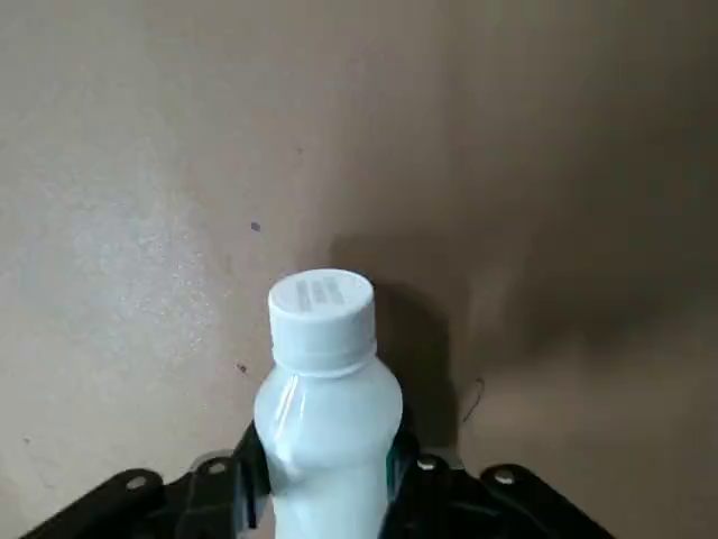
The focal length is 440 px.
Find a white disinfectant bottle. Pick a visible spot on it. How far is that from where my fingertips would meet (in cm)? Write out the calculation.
Where the fingertips would meet: pixel (336, 423), depth: about 15.6 cm
White disinfectant bottle: pixel (328, 404), depth: about 11.3 cm
Ahead = object depth - fingertip depth = 11.3 - 15.6 = -4.3 cm
Right of the fingertips: about 0.0 cm
Down from the fingertips: about -2.0 cm
Distance = sqrt(ahead^2 + right^2 + down^2) = sqrt((-4.3)^2 + 0.0^2 + (-2.0)^2) = 4.7 cm
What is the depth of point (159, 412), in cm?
17.3
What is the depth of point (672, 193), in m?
0.12
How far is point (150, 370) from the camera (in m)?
0.16
